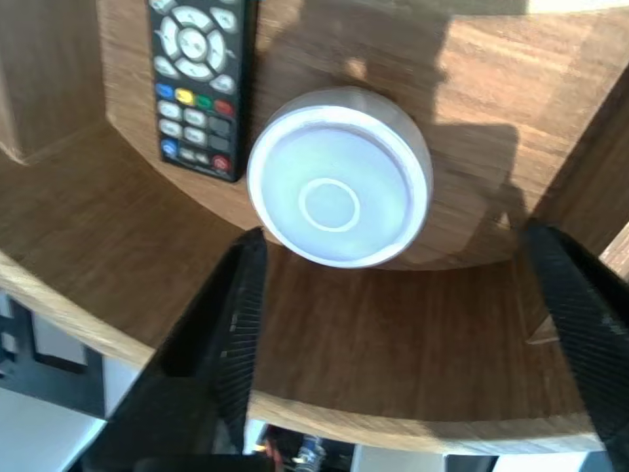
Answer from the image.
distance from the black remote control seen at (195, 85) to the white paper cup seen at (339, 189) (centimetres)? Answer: About 10.3 cm.
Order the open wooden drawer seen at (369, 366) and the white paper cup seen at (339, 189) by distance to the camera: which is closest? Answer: The white paper cup.
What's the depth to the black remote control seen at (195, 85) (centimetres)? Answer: About 22.2 cm.
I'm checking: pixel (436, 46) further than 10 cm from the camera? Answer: Yep.
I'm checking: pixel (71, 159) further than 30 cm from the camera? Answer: Nope.
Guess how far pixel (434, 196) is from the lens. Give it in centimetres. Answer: About 23.4 cm.
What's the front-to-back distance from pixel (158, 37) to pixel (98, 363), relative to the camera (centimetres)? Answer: About 16.4 cm.
